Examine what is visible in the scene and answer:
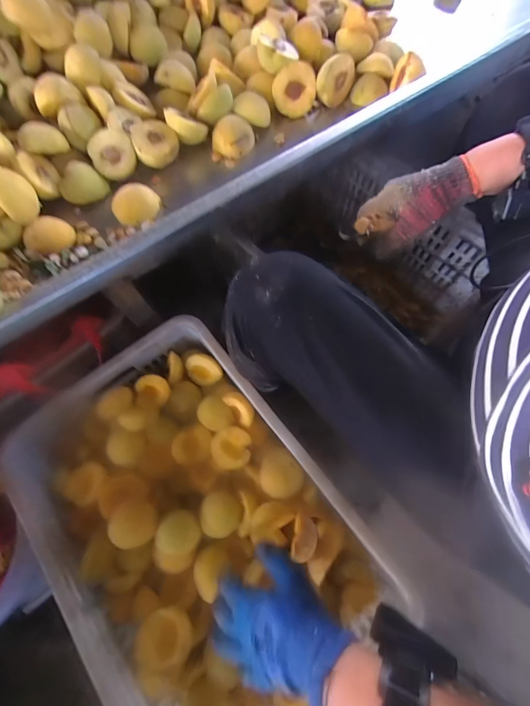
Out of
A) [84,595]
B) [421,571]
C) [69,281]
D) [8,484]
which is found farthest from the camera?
[421,571]

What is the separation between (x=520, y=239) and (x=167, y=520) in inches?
23.73

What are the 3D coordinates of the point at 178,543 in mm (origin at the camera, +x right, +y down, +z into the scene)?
(-115, 253, 422)

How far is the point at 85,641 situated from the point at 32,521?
0.17m

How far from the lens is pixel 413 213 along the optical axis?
373 mm

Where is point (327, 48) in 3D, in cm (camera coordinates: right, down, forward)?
(10.6, -51.4, 53.6)

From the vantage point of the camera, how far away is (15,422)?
1.690ft

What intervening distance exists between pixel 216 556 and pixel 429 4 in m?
1.27

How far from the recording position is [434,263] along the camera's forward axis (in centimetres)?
70.9

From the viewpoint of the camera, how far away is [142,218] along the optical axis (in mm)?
431

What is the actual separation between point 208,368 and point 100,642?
0.37m

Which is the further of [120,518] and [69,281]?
[120,518]

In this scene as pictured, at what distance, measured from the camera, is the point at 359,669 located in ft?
0.85

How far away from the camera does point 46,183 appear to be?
423 millimetres

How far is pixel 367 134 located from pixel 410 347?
1.081 ft

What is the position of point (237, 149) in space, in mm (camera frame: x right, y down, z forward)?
(-40, -294, 459)

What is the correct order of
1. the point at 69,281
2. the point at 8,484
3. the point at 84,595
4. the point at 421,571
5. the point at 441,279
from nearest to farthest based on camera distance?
the point at 69,281 → the point at 84,595 → the point at 8,484 → the point at 421,571 → the point at 441,279

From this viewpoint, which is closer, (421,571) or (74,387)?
(74,387)

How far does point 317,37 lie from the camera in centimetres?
52.2

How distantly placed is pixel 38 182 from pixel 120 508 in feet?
1.47

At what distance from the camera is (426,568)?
0.63 meters

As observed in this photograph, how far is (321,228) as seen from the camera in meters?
0.85

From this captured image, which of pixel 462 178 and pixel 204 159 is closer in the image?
pixel 462 178
